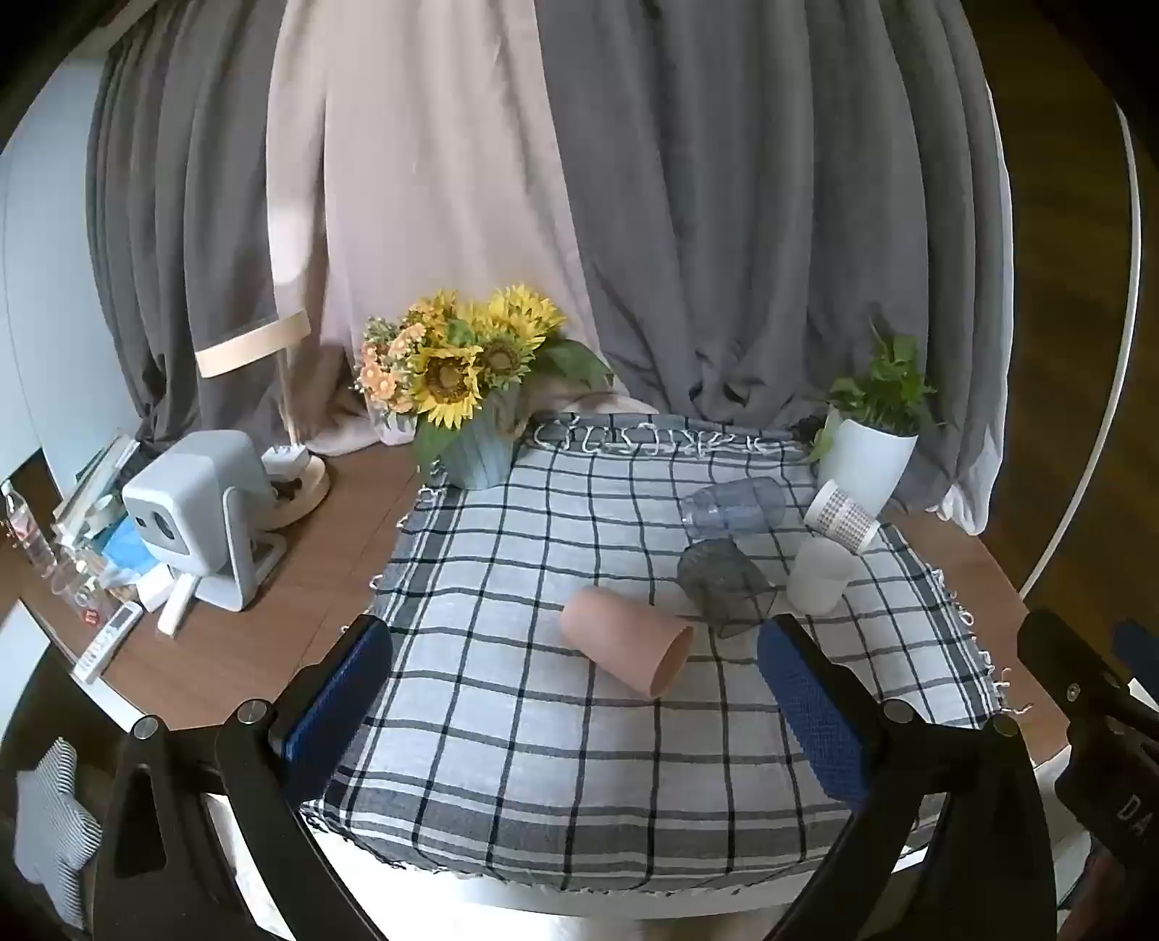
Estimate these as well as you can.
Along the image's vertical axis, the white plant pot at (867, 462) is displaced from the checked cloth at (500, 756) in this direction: up.
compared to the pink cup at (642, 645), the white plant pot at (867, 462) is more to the right in this shot.
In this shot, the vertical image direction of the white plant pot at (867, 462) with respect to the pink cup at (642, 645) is up.
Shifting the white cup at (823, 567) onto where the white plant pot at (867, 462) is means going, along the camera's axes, 0.13 m right, 0.12 m up and 0.09 m forward.
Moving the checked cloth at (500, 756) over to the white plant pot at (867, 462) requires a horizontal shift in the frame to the right.
